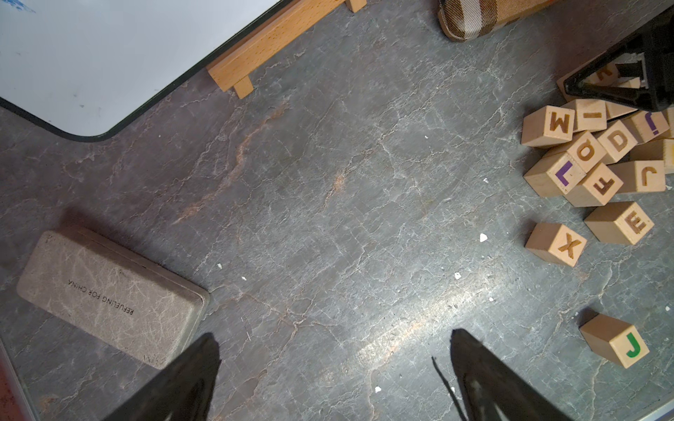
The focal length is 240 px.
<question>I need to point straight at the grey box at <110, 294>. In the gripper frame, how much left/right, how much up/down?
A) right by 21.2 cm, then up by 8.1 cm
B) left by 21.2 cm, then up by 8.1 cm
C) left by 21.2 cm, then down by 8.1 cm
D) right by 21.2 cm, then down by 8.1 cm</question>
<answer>C</answer>
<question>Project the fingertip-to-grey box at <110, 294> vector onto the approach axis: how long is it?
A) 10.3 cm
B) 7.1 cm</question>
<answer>A</answer>
